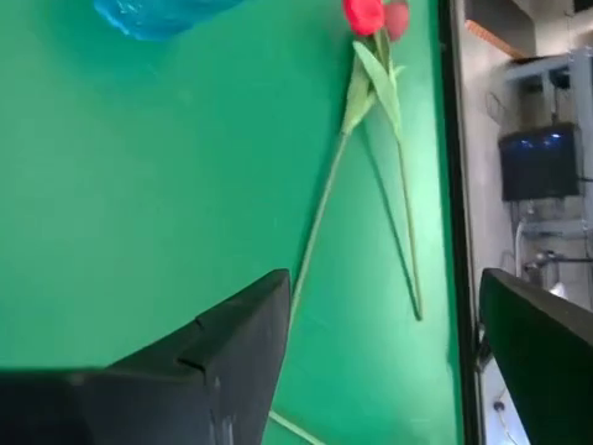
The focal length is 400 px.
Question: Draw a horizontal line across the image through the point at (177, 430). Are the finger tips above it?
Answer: yes

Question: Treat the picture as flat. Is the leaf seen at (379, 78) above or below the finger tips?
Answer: above

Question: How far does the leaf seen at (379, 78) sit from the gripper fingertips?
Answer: approximately 28.6 centimeters

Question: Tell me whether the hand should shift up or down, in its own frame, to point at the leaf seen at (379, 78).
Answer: up

